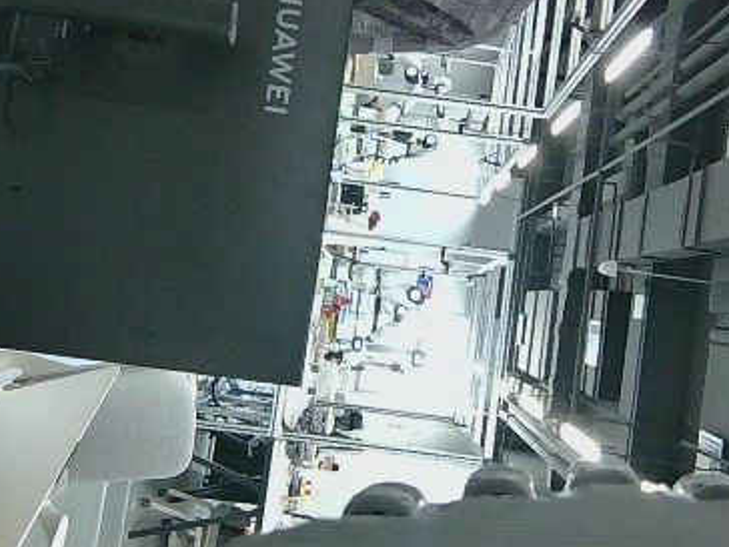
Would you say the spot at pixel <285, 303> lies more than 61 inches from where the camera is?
nope

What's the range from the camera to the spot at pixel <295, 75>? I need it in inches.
28.7

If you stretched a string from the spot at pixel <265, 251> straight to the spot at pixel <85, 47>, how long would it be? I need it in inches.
8.5

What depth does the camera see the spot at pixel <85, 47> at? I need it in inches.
29.2

